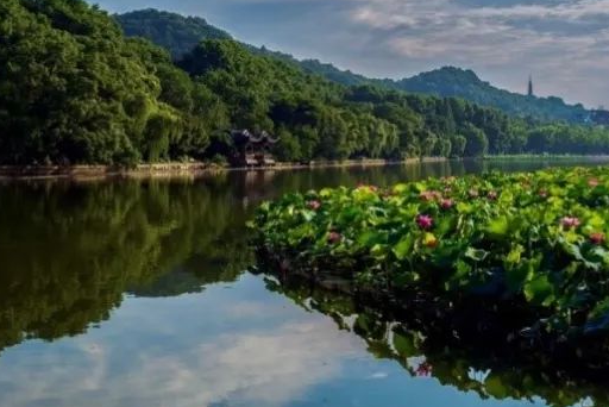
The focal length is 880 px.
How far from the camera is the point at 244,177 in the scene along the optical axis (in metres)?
53.6

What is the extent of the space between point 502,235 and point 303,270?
16.2 ft

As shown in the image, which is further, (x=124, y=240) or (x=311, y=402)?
(x=124, y=240)

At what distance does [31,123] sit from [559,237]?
40.8 metres

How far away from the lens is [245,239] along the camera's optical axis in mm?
18062

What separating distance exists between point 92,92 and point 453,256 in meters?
41.0

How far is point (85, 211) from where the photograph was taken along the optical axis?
79.4 ft

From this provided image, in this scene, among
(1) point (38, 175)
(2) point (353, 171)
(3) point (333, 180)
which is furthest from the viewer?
(2) point (353, 171)

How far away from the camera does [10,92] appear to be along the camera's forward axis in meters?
45.2

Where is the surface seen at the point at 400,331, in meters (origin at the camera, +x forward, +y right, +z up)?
(9.00, 0.99, -1.31)

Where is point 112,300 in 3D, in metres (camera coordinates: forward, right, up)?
(10.76, -2.32, -1.17)

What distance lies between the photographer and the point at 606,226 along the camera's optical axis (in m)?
7.91

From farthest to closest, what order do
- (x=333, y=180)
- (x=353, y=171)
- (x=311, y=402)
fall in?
1. (x=353, y=171)
2. (x=333, y=180)
3. (x=311, y=402)

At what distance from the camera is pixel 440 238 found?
948 cm

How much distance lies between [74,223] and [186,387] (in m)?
14.3

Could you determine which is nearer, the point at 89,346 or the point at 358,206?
the point at 89,346

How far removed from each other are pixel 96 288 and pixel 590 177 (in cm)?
1061

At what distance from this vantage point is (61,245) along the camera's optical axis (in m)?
15.9

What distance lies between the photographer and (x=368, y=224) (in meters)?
11.4

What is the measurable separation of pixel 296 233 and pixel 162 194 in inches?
817

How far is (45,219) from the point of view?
21180 mm

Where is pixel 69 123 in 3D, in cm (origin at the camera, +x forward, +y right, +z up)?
(4604, -1216, 417)

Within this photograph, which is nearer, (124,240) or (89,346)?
(89,346)
